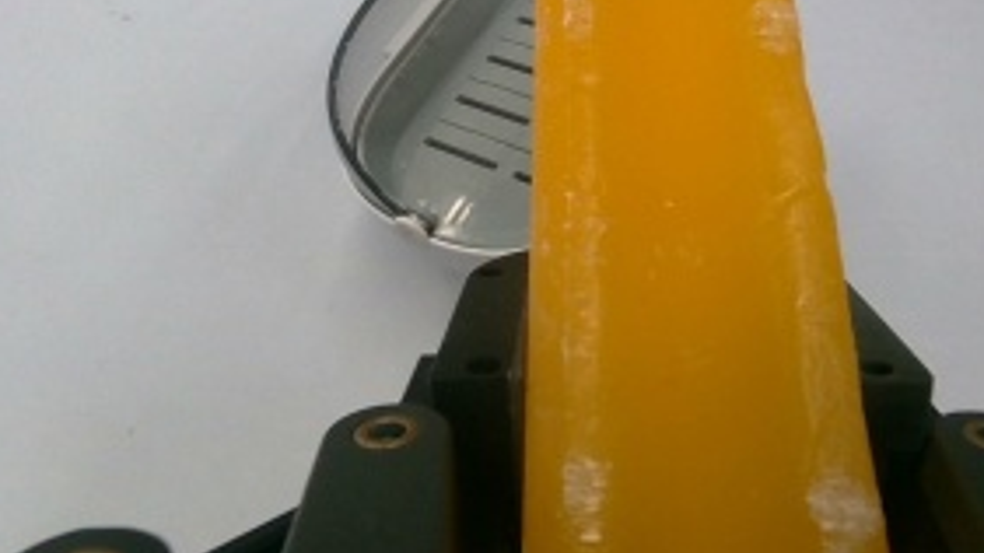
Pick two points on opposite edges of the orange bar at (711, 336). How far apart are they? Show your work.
True size: about 3.3 cm
Edges: (530, 336), (849, 336)
Size in pixels = 849 - 530 = 319 px
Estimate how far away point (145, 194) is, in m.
0.236
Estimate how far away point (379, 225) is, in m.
0.236
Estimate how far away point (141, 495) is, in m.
0.208
